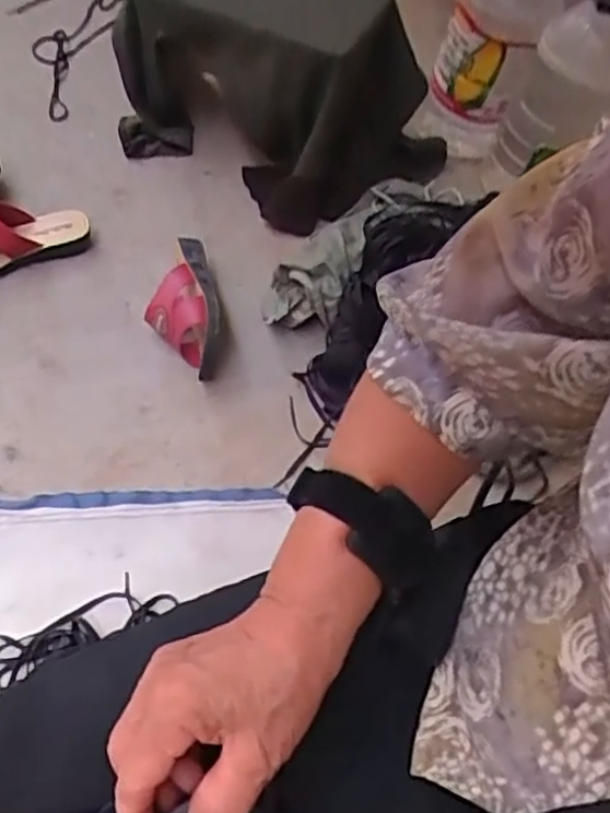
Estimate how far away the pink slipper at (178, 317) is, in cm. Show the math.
Opposite edges: (201, 242), (183, 359)
True span across the view ~ 15.8 cm
Span in pixels = sqrt((201 - 183)**2 + (359 - 242)**2) = 118 px
Focal length ~ 760 px
Depth = focal length * true span / span in pixels = 760 * 15.8 / 118 = 101.8 cm
